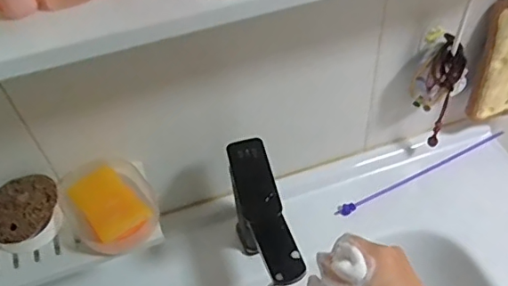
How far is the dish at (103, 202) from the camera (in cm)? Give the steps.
Endpoints: (62, 208), (158, 208)
True size ≈ 10.6 cm
Apparent size = 158 − 62 = 96 px
Focal length ≈ 520 px
Distance = focal length × true size ÷ apparent size = 520 × 10.6 ÷ 96 = 57.4 cm
